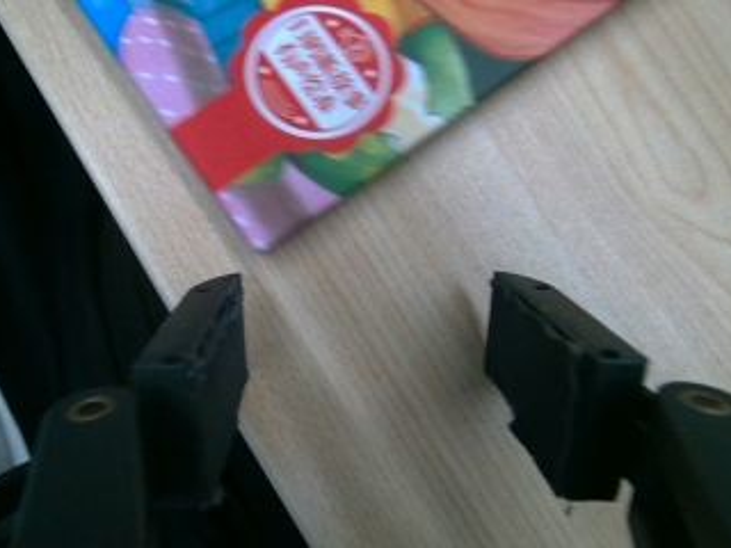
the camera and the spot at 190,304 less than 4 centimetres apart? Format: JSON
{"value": false}
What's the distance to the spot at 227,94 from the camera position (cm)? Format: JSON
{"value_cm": 10.9}
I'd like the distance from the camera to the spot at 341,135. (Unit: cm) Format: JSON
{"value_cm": 11.1}
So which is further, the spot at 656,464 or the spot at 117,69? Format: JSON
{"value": "spot at 117,69"}
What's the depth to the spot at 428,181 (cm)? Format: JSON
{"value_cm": 11.5}
